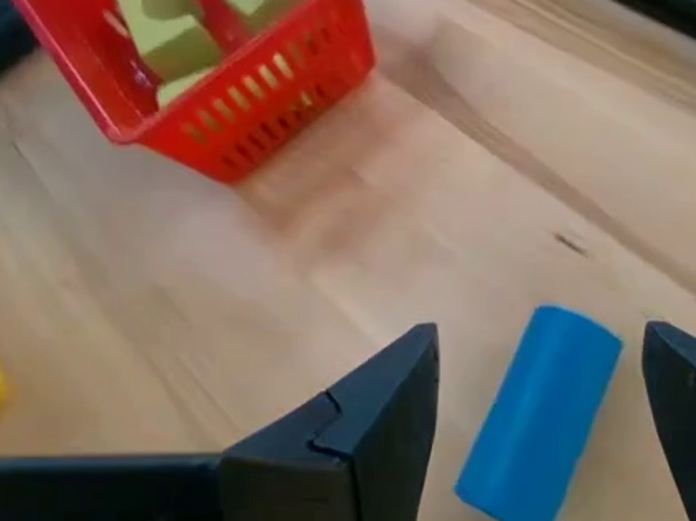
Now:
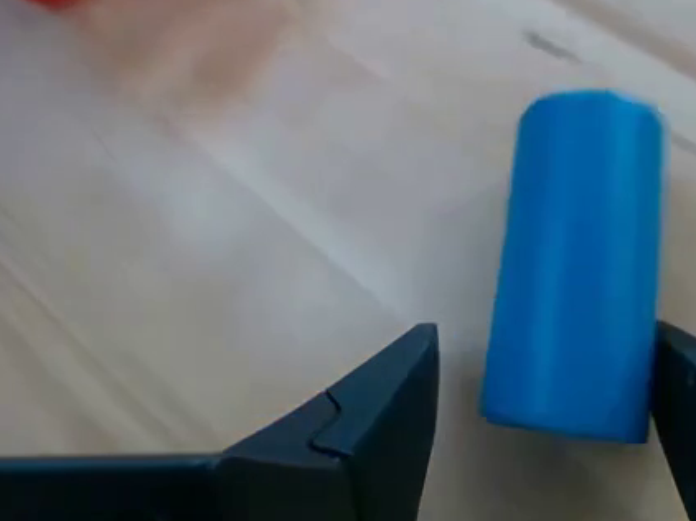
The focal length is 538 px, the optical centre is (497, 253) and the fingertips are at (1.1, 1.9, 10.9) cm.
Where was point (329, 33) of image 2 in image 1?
[419, 219]
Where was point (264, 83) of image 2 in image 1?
[372, 250]
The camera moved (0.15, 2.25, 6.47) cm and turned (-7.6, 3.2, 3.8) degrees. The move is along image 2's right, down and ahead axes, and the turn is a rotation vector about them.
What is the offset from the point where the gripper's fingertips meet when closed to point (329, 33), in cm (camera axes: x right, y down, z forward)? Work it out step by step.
Match in image 1: (419, 219)
Lens distortion: small
With the camera's turn undone = (419, 219) rotated by (7.6, -3.2, -3.8) degrees = (382, 152)
Shift in y = 152 - 33 = 119 px
Pixels from centre = 152 - 253 = -101 px
Depth = (focal length · move down - pixels from centre · move ahead) / shift = (538 · 2.25 - (-101) · 6.47) / 119 = (1210.5 - (-653.47)) / 119 = 1863.97 / 119 = 15.7 cm
Right of the camera = (x - centre x) · depth / focal length = (329 - 497) · 15.7 / 538 = -4.9 cm
Down from the camera = (y - centre y) · depth / focal length = (33 - 253) · 15.7 / 538 = -6.4 cm
From the fingertips = (right, down, depth) - fingertips = (-4.9, -6.4, 15.7) - (1.1, 1.9, 10.9) = (-6.0, -8.3, 4.8) cm
Between the fingers? no
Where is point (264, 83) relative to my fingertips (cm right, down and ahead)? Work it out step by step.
Match in image 1: (372, 250)
Lens distortion: small
With the camera's turn undone = (372, 250) rotated by (7.6, -3.2, -3.8) degrees = (336, 187)
Shift in y = 187 - 83 = 104 px
Pixels from centre = 187 - 253 = -66 px
Depth = (focal length · move down - pixels from centre · move ahead) / shift = (538 · 2.25 - (-66) · 6.47) / 104 = (1210.5 - (-427.02)) / 104 = 1637.52 / 104 = 15.7 cm
Right of the camera = (x - centre x) · depth / focal length = (264 - 497) · 15.7 / 538 = -6.8 cm
Down from the camera = (y - centre y) · depth / focal length = (83 - 253) · 15.7 / 538 = -5.0 cm
From the fingertips = (right, down, depth) - fingertips = (-6.8, -5.0, 15.7) - (1.1, 1.9, 10.9) = (-7.9, -6.9, 4.8) cm
Between the fingers? no
